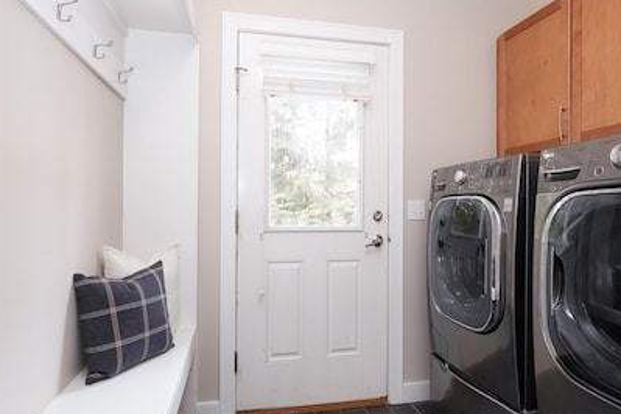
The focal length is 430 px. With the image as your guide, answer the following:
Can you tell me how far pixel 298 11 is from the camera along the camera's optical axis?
236cm

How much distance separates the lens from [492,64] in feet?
8.24

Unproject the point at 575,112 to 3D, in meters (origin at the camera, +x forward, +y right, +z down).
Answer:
(1.78, 1.16, -0.41)

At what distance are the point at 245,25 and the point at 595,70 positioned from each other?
167cm

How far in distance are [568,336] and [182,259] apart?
173 centimetres

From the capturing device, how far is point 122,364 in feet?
4.98

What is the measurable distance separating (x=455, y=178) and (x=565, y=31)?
798 millimetres

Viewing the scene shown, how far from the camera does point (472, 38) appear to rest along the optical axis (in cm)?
252

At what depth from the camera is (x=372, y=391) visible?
94.3 inches

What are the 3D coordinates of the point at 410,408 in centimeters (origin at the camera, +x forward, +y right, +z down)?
(234, 57, 114)

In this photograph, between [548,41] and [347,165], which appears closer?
[548,41]

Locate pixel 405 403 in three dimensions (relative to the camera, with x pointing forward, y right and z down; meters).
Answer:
(2.39, 0.55, 1.13)

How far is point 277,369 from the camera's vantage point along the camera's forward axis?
233cm

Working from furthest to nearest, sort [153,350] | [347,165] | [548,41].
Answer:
[347,165]
[548,41]
[153,350]

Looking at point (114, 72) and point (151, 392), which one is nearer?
point (151, 392)

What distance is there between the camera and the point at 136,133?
2218 mm

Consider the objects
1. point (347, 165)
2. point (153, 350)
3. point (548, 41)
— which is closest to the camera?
point (153, 350)

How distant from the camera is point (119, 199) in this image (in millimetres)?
2142

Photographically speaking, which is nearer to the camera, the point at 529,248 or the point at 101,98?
the point at 529,248

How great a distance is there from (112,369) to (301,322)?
107 cm

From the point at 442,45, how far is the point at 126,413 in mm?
2359

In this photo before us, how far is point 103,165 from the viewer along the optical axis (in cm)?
188

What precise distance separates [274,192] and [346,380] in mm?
1128
